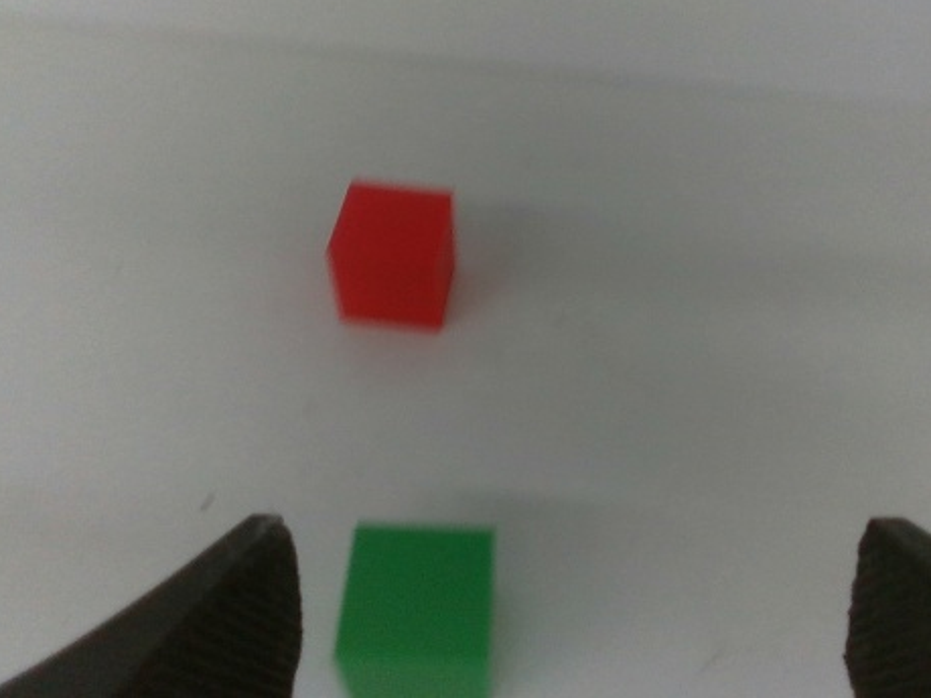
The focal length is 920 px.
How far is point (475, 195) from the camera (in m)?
0.495
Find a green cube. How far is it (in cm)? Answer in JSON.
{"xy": [416, 607], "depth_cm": 30.0}
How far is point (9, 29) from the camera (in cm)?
53.7
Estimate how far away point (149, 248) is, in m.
0.452
